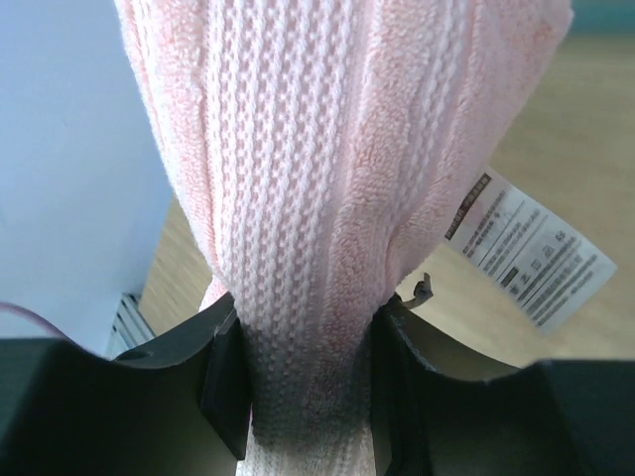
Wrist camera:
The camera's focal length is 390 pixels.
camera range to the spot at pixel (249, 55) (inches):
2.9
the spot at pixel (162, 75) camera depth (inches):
3.2
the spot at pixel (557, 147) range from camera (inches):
11.0
